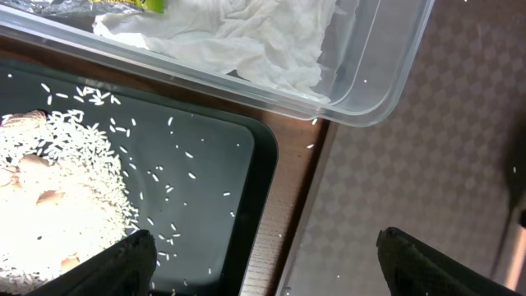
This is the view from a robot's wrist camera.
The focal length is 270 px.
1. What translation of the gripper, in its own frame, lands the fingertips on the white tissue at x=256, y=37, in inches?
Move 0.2 inches to the left, 2.3 inches up and 5.5 inches forward.
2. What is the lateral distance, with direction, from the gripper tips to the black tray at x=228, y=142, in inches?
1.1 inches to the left, approximately.
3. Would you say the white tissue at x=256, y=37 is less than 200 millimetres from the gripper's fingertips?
yes
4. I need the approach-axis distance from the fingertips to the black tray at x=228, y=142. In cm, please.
12.6 centimetres or so.
